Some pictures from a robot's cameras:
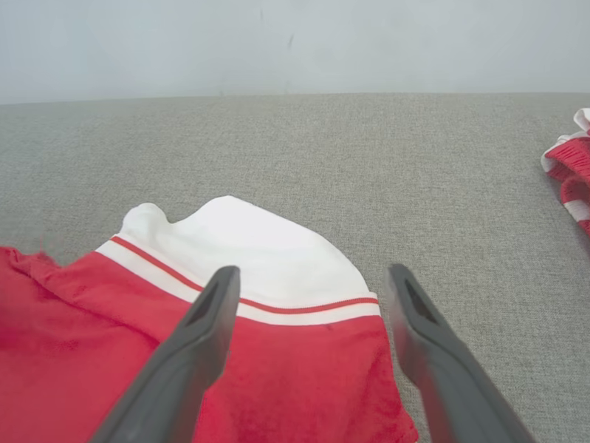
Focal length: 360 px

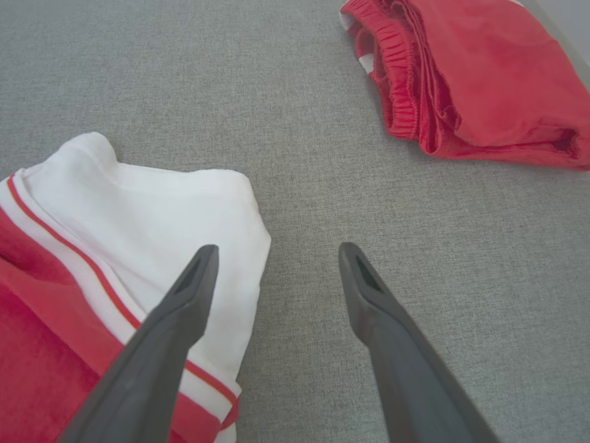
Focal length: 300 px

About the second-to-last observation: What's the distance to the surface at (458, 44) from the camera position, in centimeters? about 47.4 centimeters
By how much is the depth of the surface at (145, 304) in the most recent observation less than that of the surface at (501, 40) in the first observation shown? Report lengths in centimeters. 31.9 centimeters
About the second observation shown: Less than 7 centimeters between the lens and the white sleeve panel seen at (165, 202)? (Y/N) N
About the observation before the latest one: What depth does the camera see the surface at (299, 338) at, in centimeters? about 18.5 centimeters
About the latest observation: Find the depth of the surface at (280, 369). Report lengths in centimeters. about 14.8 centimeters
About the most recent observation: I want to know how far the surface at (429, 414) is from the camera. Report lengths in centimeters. about 5.5 centimeters
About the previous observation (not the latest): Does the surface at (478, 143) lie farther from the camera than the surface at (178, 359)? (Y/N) Y
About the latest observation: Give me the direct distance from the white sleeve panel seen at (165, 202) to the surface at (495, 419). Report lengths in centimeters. about 20.8 centimeters
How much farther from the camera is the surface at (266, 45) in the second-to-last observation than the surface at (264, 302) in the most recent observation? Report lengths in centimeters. 36.8 centimeters
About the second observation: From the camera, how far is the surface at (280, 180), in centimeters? about 18.7 centimeters
